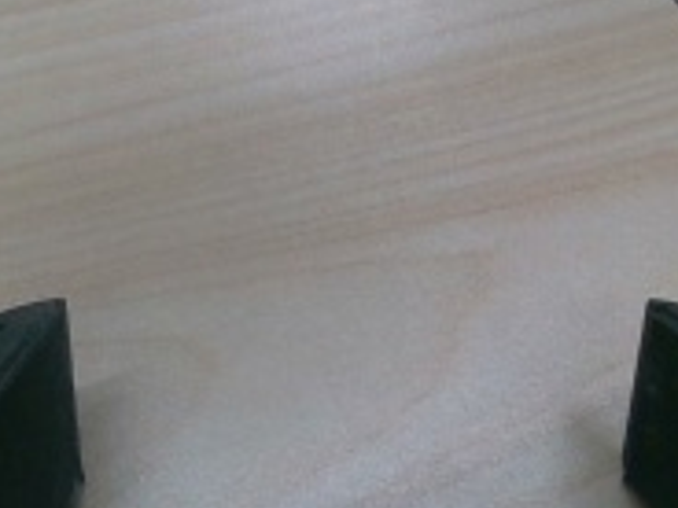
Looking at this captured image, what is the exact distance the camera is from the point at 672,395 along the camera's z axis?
82mm

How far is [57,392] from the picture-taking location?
0.084 metres

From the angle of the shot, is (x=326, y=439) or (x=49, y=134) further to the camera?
(x=49, y=134)

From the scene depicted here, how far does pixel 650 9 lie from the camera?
0.509 ft

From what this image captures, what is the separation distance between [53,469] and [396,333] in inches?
2.03

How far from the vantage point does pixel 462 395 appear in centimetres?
11.0

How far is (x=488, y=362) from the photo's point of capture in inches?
4.44

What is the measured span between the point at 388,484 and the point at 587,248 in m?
0.049

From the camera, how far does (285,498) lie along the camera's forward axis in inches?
3.94

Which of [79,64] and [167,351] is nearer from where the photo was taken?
[167,351]

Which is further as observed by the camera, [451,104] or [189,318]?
[451,104]

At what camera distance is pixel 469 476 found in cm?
10.4

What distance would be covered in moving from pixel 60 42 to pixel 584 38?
94mm

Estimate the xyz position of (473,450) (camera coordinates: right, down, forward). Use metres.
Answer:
(0.018, 0.026, 0.106)

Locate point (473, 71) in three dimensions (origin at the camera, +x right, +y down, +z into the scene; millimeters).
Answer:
(23, -32, 144)

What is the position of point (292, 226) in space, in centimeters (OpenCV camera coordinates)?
(-0.7, -0.4, 12.3)

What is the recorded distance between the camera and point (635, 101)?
14.2cm

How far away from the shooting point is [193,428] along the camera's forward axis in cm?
10.4

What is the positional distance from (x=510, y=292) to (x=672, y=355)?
0.124ft

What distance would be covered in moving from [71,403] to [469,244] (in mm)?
64

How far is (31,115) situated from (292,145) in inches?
1.75
